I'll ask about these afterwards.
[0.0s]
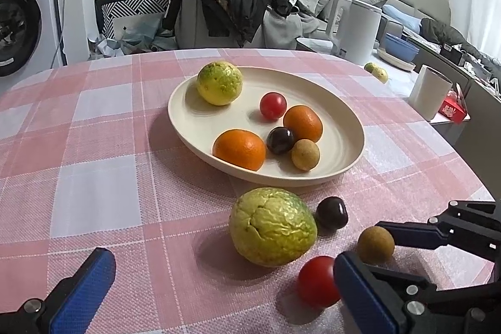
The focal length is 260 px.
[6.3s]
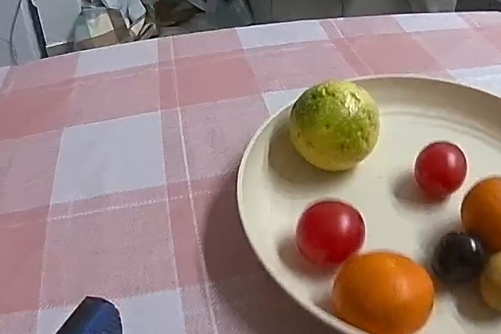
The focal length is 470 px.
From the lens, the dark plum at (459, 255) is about 0.20 meters away.
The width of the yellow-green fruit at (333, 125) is 0.05 meters.
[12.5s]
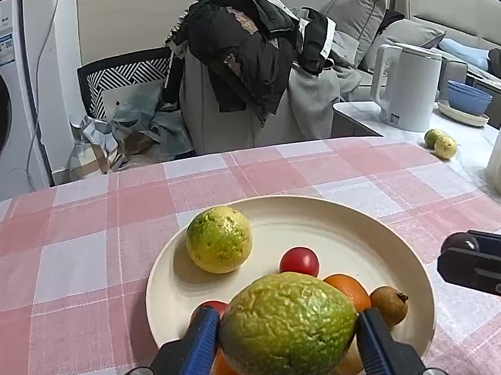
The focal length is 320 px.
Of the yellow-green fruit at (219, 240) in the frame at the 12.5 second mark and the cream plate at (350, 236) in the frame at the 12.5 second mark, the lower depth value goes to the yellow-green fruit.
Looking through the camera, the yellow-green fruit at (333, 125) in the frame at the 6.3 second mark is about 0.24 meters away.
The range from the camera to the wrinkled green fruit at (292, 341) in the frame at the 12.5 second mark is 0.10 meters.
